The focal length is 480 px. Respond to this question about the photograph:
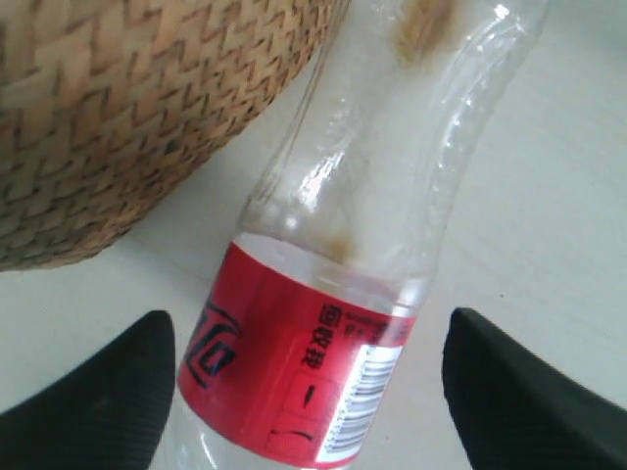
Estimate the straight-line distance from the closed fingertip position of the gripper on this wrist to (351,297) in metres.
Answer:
0.015

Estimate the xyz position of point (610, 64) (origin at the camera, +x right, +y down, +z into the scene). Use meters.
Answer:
(0.104, -0.053, 0.170)

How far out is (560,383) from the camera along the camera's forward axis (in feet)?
0.274

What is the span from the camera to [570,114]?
0.172 meters

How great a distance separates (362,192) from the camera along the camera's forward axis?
184mm

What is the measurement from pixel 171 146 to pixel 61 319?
0.387 feet

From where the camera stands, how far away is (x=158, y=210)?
0.198m

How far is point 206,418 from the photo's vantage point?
5.13 inches

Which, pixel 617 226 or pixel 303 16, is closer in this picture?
pixel 303 16

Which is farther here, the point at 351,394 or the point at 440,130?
the point at 440,130

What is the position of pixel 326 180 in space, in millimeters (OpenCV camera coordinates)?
(6, -13, 187)

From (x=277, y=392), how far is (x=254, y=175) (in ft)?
0.303

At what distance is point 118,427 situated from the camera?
0.087 meters

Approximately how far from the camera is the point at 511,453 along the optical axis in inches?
3.41

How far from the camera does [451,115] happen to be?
179mm

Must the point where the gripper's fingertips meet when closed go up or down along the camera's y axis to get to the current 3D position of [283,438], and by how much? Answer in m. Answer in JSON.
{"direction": "down", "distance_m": 0.026}

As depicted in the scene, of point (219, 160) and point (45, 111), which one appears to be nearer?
point (45, 111)

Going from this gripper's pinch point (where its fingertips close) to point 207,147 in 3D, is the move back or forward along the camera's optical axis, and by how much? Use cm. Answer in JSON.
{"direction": "forward", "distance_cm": 3.0}

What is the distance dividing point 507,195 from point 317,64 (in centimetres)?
8.7

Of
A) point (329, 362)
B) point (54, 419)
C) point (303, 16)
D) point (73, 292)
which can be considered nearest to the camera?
point (54, 419)

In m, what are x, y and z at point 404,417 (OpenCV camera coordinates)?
(0.034, 0.075, 0.180)

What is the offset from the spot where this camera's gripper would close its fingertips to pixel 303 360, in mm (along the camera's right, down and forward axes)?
(-2, 5, 3)

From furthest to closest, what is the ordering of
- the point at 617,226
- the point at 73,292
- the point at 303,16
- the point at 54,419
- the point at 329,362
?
the point at 73,292, the point at 617,226, the point at 303,16, the point at 329,362, the point at 54,419

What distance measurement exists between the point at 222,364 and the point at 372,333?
0.040 metres

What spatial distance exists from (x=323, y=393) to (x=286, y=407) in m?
0.010

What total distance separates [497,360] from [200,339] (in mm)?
79

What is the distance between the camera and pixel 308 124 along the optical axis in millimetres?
188
